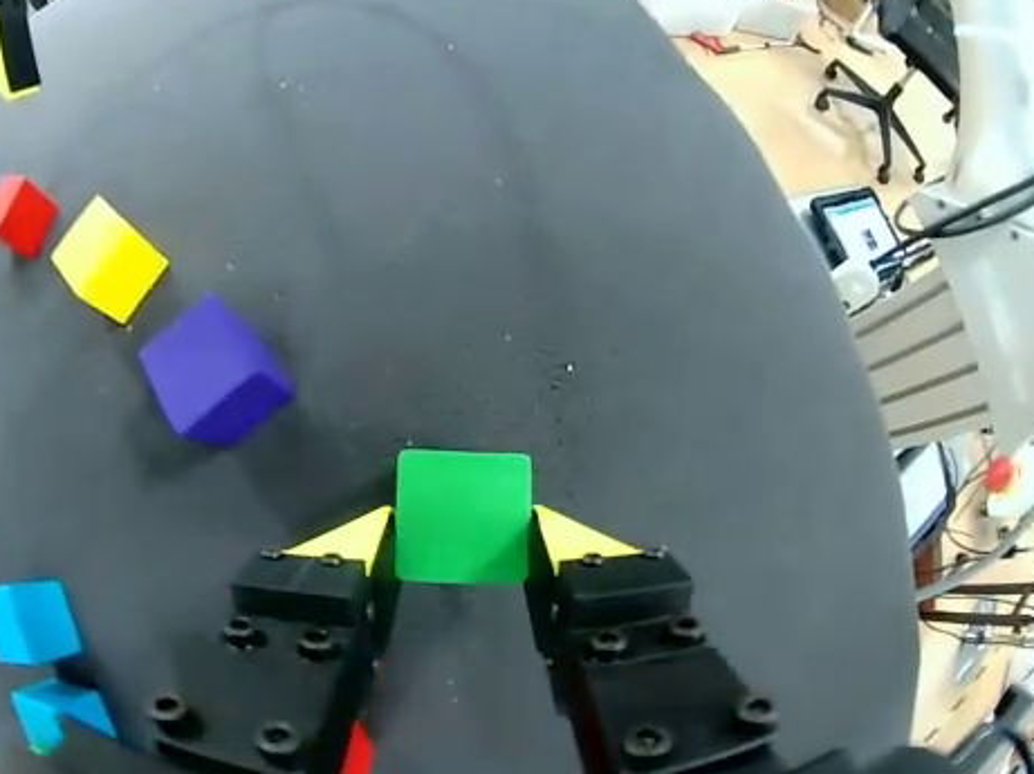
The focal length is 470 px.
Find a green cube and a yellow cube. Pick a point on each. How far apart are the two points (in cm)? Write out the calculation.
Green cube: at (463, 503), depth ~ 10.4 cm
Yellow cube: at (108, 263), depth ~ 12.6 cm
Difference across the image ~ 13.5 cm
Depth difference = 12.6 - 10.4 = 2.2 cm
Total distance = sqrt(difference across the image**2 + depth difference**2) = sqrt(13.5**2 + 2.2**2) = 13.7 cm
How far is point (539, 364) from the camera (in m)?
0.143
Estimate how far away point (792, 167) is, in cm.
111.2
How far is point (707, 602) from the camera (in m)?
0.117
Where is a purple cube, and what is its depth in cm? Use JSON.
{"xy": [218, 380], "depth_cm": 11.1}
